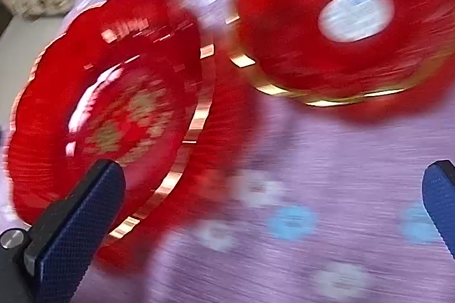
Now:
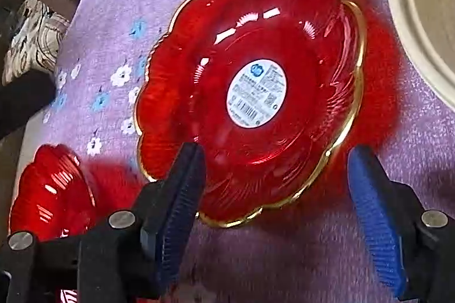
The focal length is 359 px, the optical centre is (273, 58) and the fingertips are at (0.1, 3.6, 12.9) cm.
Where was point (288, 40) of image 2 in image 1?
out of view
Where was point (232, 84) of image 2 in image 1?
[330, 4]
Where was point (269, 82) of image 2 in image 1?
[367, 11]
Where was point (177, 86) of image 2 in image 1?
out of view
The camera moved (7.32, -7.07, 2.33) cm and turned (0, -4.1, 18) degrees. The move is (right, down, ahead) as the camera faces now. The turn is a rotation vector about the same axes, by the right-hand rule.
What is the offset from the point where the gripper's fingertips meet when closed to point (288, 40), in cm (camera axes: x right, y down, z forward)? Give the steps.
Match in image 1: out of view, so can't triangulate
Depth ≈ 21.9 cm
Right of the camera = (x - centre x) * depth / focal length = (288 - 273) * 21.9 / 359 = 0.9 cm
Down from the camera = (y - centre y) * depth / focal length = (40 - 58) * 21.9 / 359 = -1.1 cm
Offset = (right, down, depth) - fingertips = (0.9, -1.1, 21.9) - (0.1, 3.6, 12.9) = (0.8, -4.7, 9.0) cm
Would the fingertips close on that exact spot? no
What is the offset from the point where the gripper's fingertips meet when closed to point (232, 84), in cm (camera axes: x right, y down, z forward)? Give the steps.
Match in image 1: (330, 4)
Lens distortion: small
Without the rotation = (330, 4) rotated by (0, 4.1, -18) degrees = (336, -16)
Shift in x = 336 - 232 = 104 px
Pixels from centre = 336 - 273 = 63 px
Depth = (focal length * move right - pixels from centre * move ahead) / shift = (359 * 7.32 - 63 * 2.33) / 104 = (2627.88 - 146.79) / 104 = 2481.09 / 104 = 23.9 cm
Right of the camera = (x - centre x) * depth / focal length = (232 - 273) * 23.9 / 359 = -2.7 cm
Down from the camera = (y - centre y) * depth / focal length = (84 - 58) * 23.9 / 359 = 1.7 cm
Offset = (right, down, depth) - fingertips = (-2.7, 1.7, 23.9) - (0.1, 3.6, 12.9) = (-2.8, -1.9, 11.0) cm
Would the fingertips close on that exact spot? no
